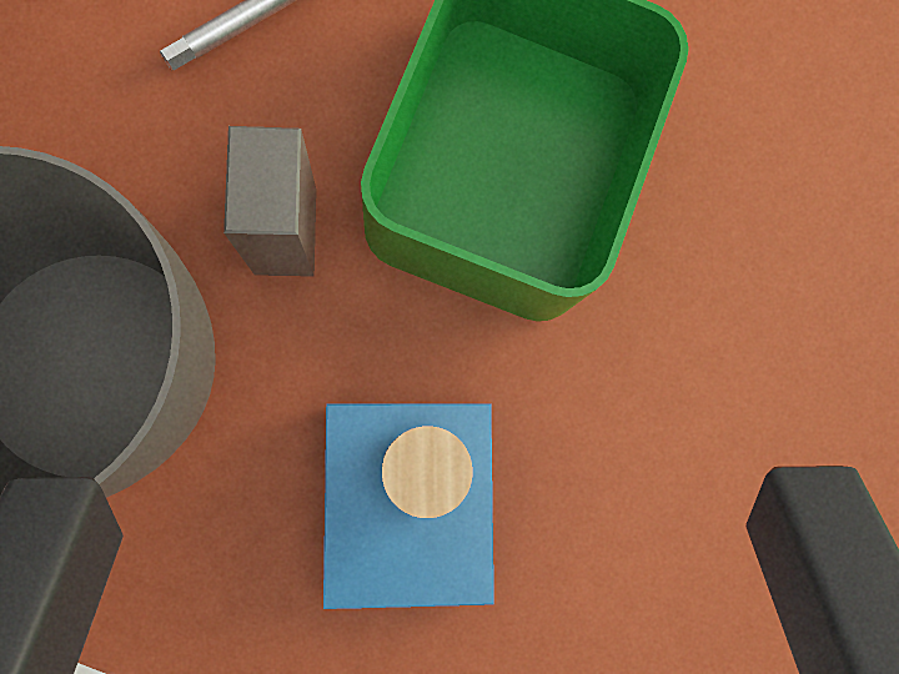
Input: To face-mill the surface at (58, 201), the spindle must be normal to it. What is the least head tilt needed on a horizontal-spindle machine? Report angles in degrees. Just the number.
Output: 4
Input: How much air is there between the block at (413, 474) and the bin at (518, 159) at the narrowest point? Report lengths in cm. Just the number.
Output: 3.7
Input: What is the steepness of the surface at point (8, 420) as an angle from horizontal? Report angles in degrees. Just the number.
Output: 0
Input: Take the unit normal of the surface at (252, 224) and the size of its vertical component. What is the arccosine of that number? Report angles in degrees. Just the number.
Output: 1
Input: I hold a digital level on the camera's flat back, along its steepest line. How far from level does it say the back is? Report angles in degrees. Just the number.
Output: 9
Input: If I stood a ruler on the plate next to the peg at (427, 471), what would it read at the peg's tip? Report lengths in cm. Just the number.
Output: 2.2
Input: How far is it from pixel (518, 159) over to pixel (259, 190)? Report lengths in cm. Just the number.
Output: 10.9
